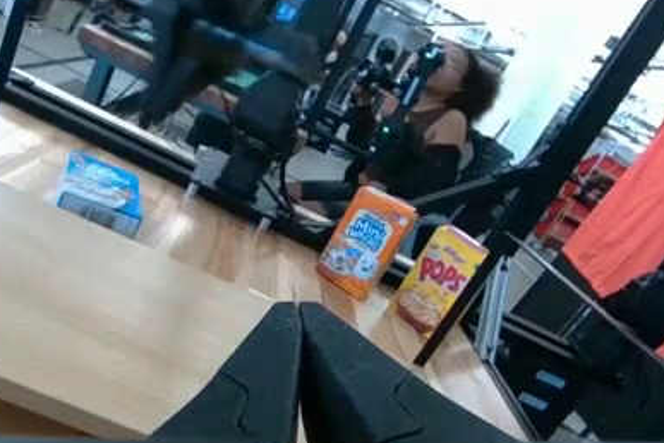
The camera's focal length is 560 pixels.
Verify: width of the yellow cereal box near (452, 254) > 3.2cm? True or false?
True
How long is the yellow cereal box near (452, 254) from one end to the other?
Roughly 12.8cm.
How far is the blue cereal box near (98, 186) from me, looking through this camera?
Close to 51.2cm.
